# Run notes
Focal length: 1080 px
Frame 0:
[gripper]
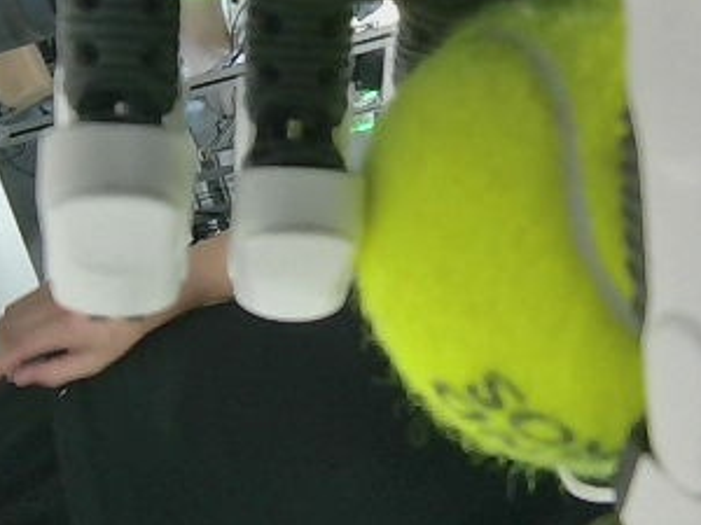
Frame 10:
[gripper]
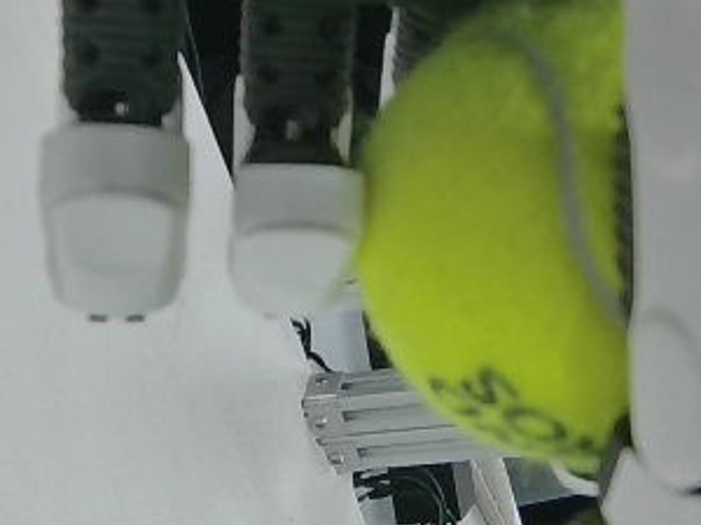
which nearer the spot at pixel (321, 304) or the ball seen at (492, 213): The ball seen at (492, 213).
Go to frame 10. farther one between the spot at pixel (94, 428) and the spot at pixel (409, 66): The spot at pixel (94, 428).
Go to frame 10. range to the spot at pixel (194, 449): 529 millimeters.
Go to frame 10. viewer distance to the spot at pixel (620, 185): 96 millimeters.
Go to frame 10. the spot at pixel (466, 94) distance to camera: 106 millimeters.
